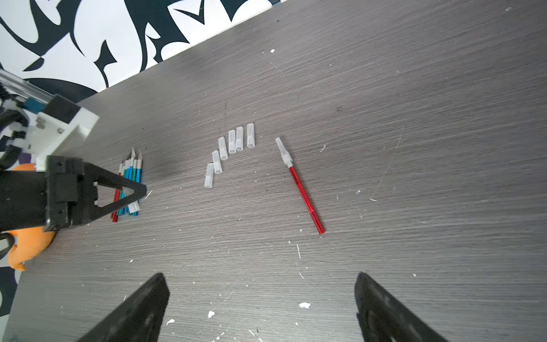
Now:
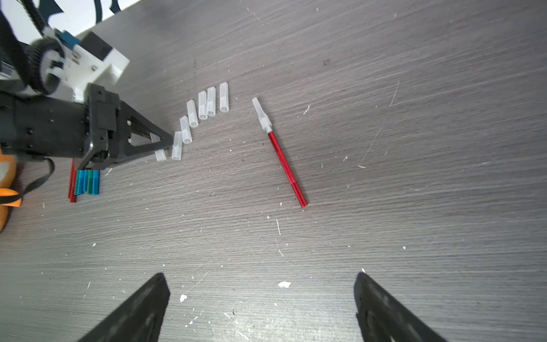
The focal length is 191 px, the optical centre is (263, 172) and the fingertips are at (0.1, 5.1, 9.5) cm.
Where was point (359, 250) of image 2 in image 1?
[373, 276]
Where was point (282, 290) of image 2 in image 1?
[302, 310]
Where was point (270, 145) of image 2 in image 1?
[291, 178]
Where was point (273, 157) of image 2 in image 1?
[293, 189]
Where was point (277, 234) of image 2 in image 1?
[298, 258]
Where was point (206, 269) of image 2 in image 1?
[232, 288]
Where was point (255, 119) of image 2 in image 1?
[278, 154]
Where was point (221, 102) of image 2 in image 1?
[248, 140]
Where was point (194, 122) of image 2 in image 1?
[224, 155]
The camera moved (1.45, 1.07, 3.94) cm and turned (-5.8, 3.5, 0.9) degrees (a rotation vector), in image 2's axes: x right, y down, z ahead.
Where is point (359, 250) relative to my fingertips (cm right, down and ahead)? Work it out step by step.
Match in image 1: (373, 276)
Lens distortion: small
Corrected for the turn = (373, 276) rotated by (5.8, -3.5, -0.9) degrees = (355, 248)
Disparity in x = 355 - 359 = -4 px, too small to triangulate
Depth ≈ 19.3 cm
Right of the camera ≈ 9.7 cm
Down from the camera ≈ 7.4 cm
From the fingertips = (right, down, depth) - fingertips = (9.7, 7.4, 19.3) - (0.1, 5.1, 9.5) = (9.6, 2.3, 9.8) cm
Would closing now pinch that exact spot? no
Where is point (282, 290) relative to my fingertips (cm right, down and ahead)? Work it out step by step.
Match in image 1: (302, 310)
Lens distortion: small
Corrected for the turn = (302, 310) rotated by (5.8, -3.5, -0.9) degrees = (290, 281)
Disparity in y = 281 - 290 = -9 px, too small to triangulate
Depth ≈ 21.1 cm
Right of the camera ≈ 2.0 cm
Down from the camera ≈ 12.2 cm
From the fingertips = (right, down, depth) - fingertips = (2.0, 12.2, 21.1) - (0.1, 5.1, 9.5) = (1.9, 7.1, 11.6) cm
Would closing now pinch that exact spot? no
